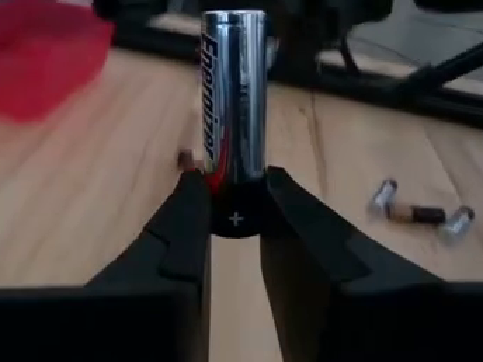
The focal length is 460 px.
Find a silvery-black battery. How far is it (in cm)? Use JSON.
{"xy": [233, 30], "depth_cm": 9.6}
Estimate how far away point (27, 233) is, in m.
0.315
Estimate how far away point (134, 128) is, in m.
0.451
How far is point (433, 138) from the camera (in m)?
0.535
